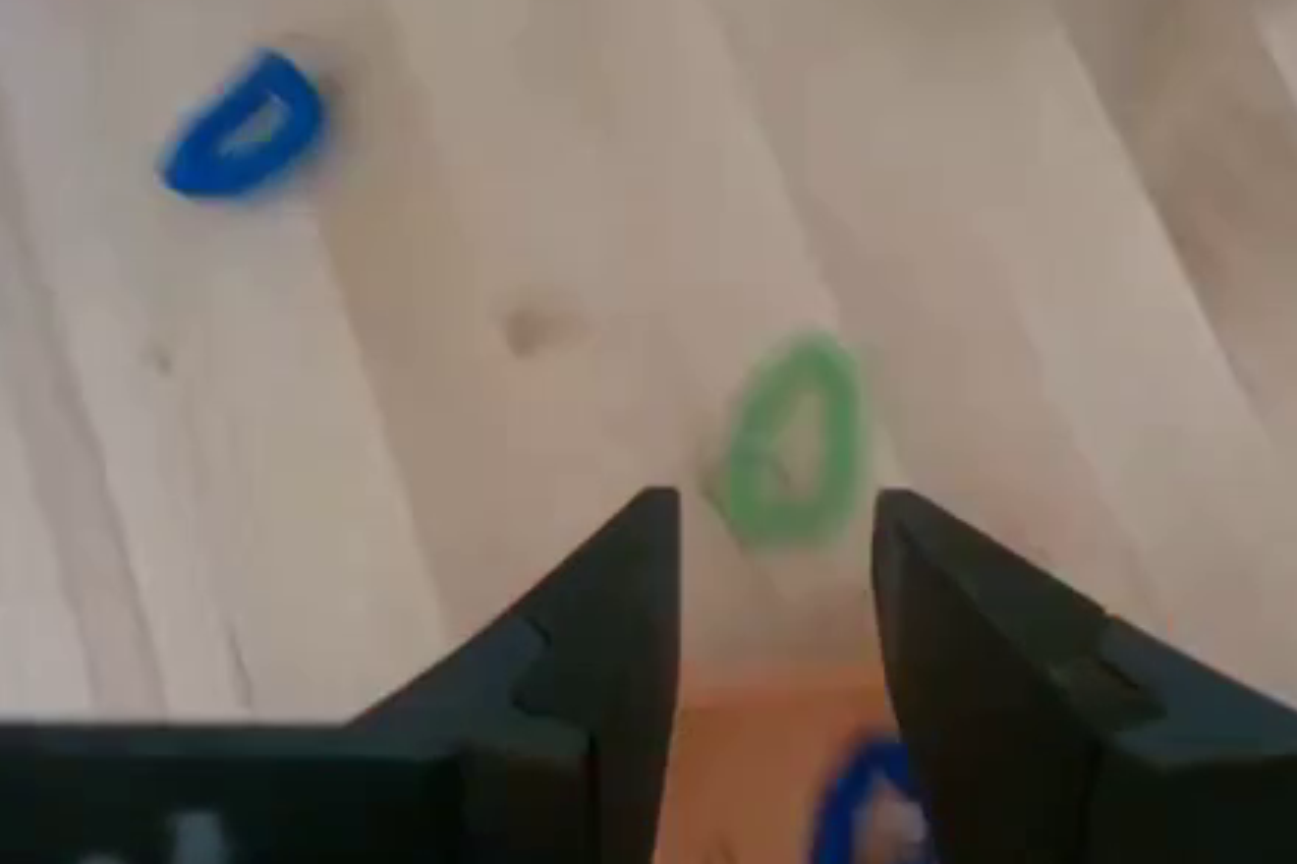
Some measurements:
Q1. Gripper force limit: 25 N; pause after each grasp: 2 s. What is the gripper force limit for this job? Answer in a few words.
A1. 25 N

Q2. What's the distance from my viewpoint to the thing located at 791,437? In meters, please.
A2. 0.277 metres

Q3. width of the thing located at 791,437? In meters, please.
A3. 0.041 metres

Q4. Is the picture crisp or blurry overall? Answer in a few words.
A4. Blurry and soft

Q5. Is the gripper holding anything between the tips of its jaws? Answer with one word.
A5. No

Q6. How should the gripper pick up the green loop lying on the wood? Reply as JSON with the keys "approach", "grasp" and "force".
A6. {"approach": "come down from above with the jaws open", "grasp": "close the jaws across the loop's sides", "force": "gentle"}

